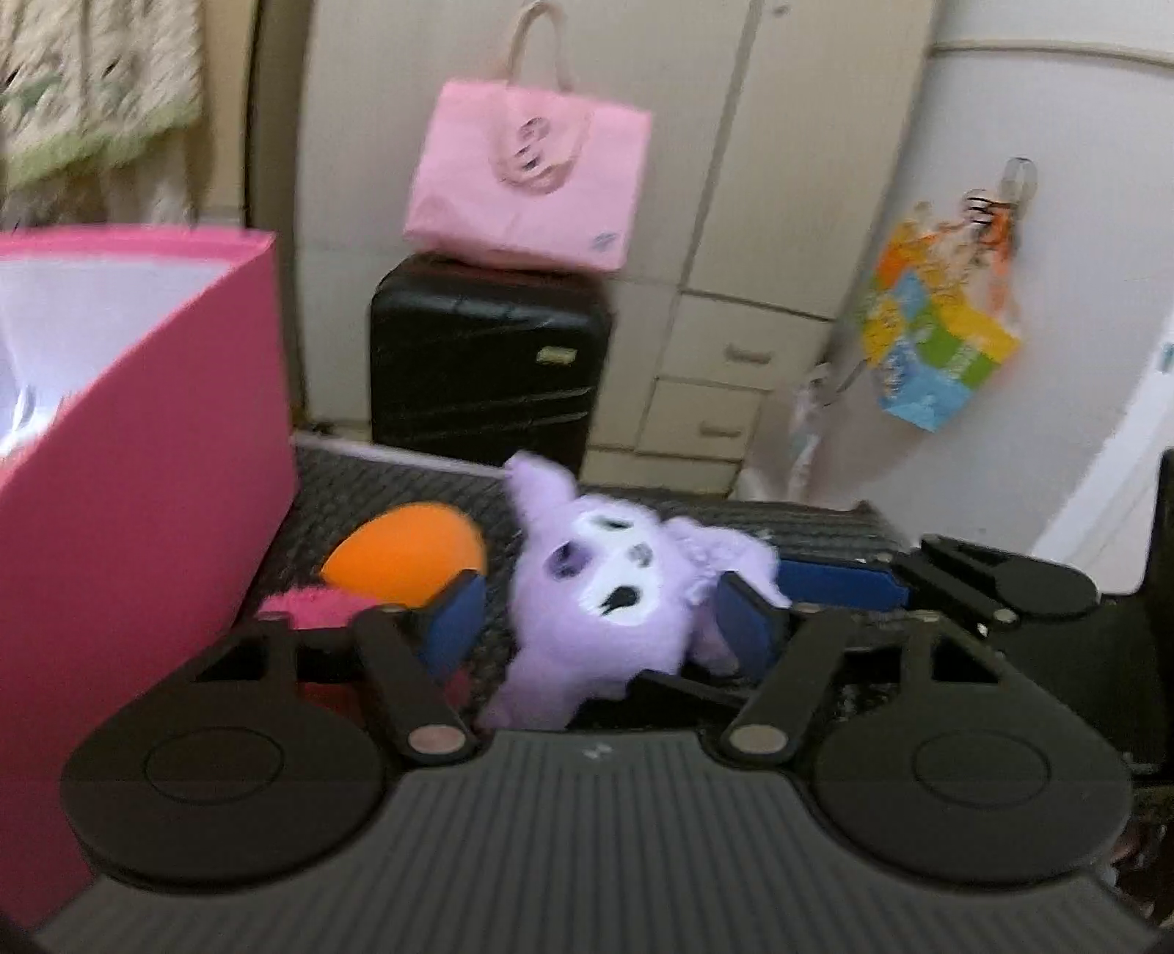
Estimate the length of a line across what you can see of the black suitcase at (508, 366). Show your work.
True size ≈ 33.2 cm
Edges: (370, 348), (599, 379)
Size in pixels = √((599 - 370)² + (379 - 348)²) = 231 px
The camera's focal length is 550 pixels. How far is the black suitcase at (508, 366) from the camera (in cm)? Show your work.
Distance = focal length × true size / size in pixels = 550 × 33.2 / 231 = 79.0 cm
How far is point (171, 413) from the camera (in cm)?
10.9
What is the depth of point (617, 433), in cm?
114.0
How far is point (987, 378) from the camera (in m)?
0.59
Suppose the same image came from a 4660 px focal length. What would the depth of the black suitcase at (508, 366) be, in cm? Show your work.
Distance = focal length × true size / size in pixels = 4660 × 33.2 / 231 = 669.7 cm
